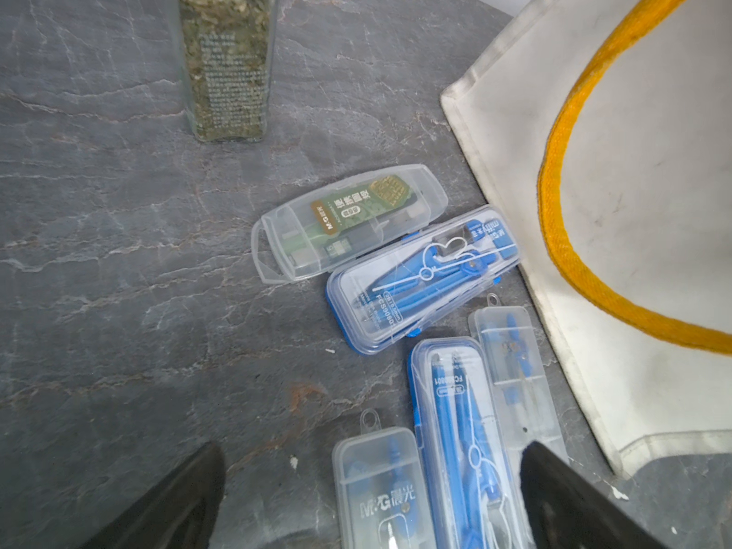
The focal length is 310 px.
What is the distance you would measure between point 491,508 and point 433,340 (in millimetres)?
88

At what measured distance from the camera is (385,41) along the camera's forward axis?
29.1 cm

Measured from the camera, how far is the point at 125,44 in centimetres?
19.3

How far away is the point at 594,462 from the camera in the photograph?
0.691 feet

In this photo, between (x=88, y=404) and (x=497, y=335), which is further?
(x=497, y=335)

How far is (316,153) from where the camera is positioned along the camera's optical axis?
0.217m

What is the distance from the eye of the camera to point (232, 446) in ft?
0.466

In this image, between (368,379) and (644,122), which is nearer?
(368,379)

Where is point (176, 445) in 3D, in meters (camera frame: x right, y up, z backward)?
(-0.082, -0.070, -0.135)

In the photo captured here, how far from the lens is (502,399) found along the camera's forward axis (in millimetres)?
184

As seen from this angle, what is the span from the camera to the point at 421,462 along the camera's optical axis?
16.4 centimetres

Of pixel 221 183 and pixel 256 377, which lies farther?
pixel 221 183

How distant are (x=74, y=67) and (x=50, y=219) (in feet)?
0.297

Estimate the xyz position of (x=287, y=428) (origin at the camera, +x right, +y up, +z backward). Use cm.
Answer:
(-3.9, -7.1, -15.3)

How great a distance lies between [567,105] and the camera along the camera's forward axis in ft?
0.614

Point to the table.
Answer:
(81, 285)

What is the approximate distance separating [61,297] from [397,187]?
0.182 m

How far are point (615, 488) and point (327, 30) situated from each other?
40.0cm
